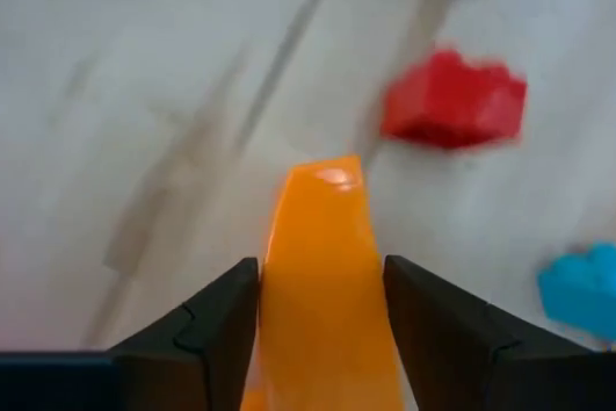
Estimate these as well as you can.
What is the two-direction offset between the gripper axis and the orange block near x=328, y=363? Move 0 mm right and 18 mm down.
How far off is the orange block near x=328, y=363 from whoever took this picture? Looks like 100 mm.
